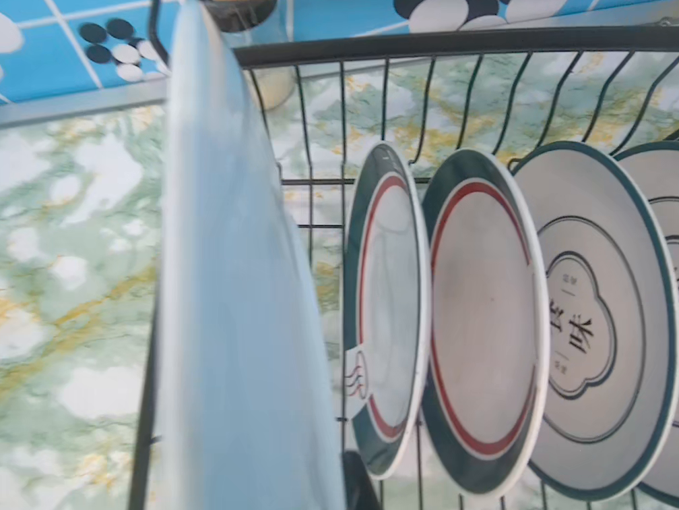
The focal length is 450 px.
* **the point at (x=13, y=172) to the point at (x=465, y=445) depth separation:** 14.5 cm
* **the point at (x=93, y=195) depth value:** 38.9 cm
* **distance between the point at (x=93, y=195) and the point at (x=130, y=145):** 5.5 cm
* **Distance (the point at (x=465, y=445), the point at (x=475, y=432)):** 1.2 cm
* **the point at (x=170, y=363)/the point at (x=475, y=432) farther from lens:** The point at (x=475, y=432)
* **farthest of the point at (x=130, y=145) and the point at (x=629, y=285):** The point at (x=130, y=145)
